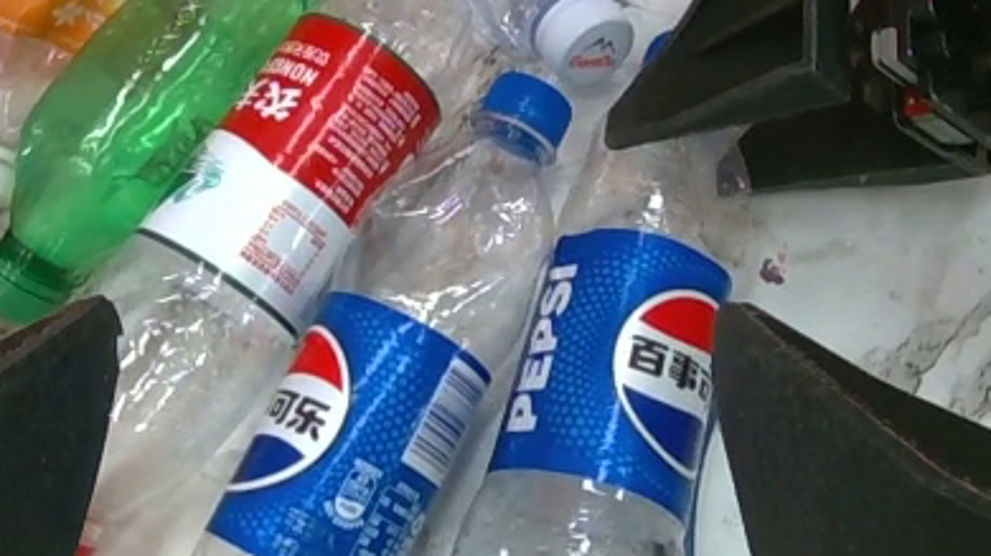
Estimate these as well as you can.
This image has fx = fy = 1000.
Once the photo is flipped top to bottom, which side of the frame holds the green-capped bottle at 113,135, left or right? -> Left.
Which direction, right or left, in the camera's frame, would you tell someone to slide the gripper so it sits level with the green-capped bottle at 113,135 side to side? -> Left.
